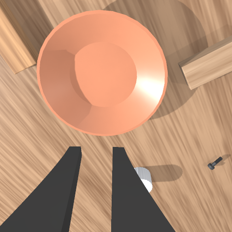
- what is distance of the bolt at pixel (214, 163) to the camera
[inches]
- Its depth is about 11.7 inches.
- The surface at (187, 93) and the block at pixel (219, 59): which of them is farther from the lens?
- The farther one is the surface at (187, 93).
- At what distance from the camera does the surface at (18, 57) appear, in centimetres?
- Close to 21.6 centimetres.
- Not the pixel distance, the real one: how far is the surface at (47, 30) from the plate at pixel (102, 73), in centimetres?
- It comes to 7.4 centimetres.
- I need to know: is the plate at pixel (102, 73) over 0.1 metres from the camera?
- Yes.
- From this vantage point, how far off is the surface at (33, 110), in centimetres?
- The depth is 26.8 centimetres.
